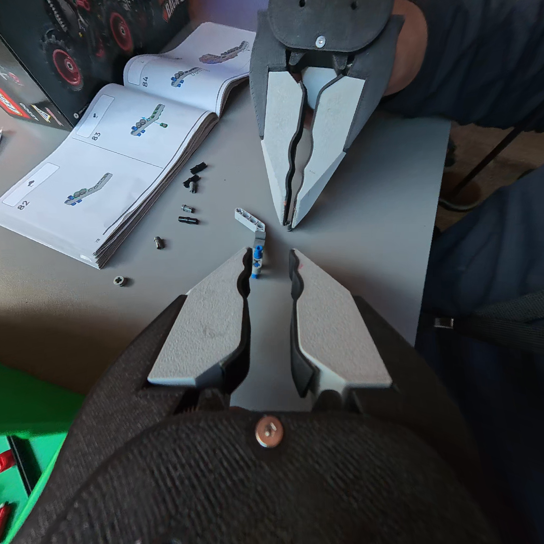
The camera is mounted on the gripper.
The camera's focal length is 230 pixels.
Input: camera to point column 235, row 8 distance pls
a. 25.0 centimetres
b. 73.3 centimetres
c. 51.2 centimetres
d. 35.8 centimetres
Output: d. 35.8 centimetres
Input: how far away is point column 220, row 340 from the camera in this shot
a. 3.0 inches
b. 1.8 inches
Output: a. 3.0 inches
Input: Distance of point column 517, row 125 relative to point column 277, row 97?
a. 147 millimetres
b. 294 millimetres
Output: b. 294 millimetres
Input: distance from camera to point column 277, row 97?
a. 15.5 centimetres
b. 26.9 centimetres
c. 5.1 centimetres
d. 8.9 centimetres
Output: a. 15.5 centimetres
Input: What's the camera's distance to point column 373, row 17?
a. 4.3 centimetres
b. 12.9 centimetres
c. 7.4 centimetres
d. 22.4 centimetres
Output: b. 12.9 centimetres
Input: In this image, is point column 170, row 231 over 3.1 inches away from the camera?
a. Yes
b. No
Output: a. Yes
